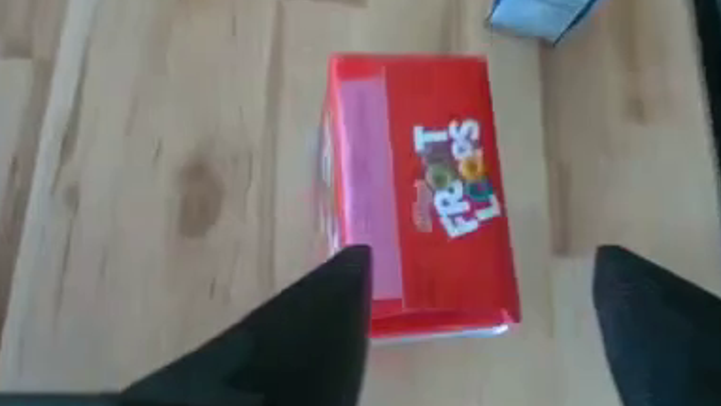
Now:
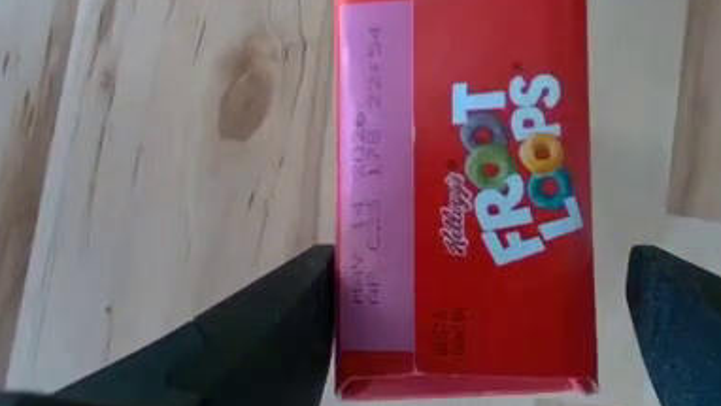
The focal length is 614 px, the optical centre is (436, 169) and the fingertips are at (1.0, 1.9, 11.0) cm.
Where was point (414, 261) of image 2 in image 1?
[398, 237]
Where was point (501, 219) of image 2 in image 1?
[450, 209]
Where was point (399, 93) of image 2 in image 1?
[379, 133]
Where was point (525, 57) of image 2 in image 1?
[456, 109]
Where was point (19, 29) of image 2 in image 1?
out of view
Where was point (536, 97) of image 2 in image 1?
[465, 133]
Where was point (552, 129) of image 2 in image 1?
[476, 153]
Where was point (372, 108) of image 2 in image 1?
[362, 144]
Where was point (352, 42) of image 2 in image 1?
[345, 104]
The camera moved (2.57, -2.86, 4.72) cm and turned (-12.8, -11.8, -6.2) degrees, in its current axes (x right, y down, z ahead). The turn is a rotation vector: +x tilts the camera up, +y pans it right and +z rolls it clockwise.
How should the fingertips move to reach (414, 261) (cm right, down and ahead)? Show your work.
In image 1: (398, 237)
Lens distortion: small
Corrected for the turn = (398, 237) rotated by (12.8, 11.8, 6.2) degrees = (526, 101)
Disparity in y = 101 − 261 = -160 px
Pixels from centre = 101 − 169 = -68 px
Depth = (focal length × move down − pixels from centre × move ahead) ÷ disparity = (614 × (-2.86) − (-68) × 4.72) ÷ (-160) = (-1756.04 − (-320.96)) ÷ (-160) = -1435.08 ÷ (-160) = 9.0 cm
Right of the camera = (x − centre x) × depth ÷ focal length = (414 − 436) × 9.0 ÷ 614 = -0.3 cm
Down from the camera = (y − centre y) × depth ÷ focal length = (261 − 169) × 9.0 ÷ 614 = 1.3 cm
Offset = (right, down, depth) − fingertips = (-0.3, 1.3, 9.0) − (1.0, 1.9, 11.0) = (-1.3, -0.6, -2.0) cm
Between the fingers? maybe
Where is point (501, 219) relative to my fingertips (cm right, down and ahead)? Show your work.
In image 1: (450, 209)
Lens distortion: small
Corrected for the turn = (450, 209) rotated by (12.8, 11.8, 6.2) degrees = (583, 78)
Disparity in y = 78 − 219 = -141 px
Pixels from centre = 78 − 169 = -91 px
Depth = (focal length × move down − pixels from centre × move ahead) ÷ disparity = (614 × (-2.86) − (-91) × 4.72) ÷ (-141) = (-1756.04 − (-429.52)) ÷ (-141) = -1326.52 ÷ (-141) = 9.4 cm
Right of the camera = (x − centre x) × depth ÷ focal length = (501 − 436) × 9.4 ÷ 614 = 1.0 cm
Down from the camera = (y − centre y) × depth ÷ focal length = (219 − 169) × 9.4 ÷ 614 = 0.8 cm
Offset = (right, down, depth) − fingertips = (1.0, 0.8, 9.4) − (1.0, 1.9, 11.0) = (0.0, -1.1, -1.6) cm
Between the fingers? maybe
